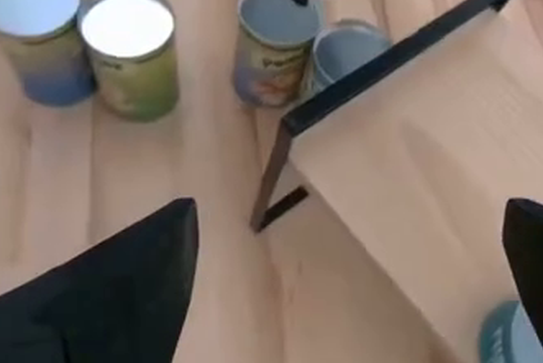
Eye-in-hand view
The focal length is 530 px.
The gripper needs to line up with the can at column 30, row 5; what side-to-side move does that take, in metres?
left by 0.209m
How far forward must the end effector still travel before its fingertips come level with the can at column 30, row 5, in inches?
11.2in
